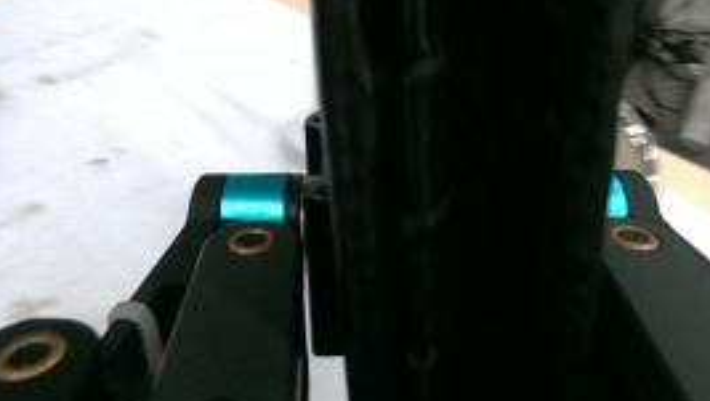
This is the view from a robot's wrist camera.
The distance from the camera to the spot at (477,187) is 61 mm.
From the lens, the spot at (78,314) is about 290 mm away.
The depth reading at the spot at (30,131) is 401 mm.
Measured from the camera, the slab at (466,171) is 61 mm away.
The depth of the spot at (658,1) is 1553 mm.
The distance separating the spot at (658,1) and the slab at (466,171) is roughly 1789 mm.
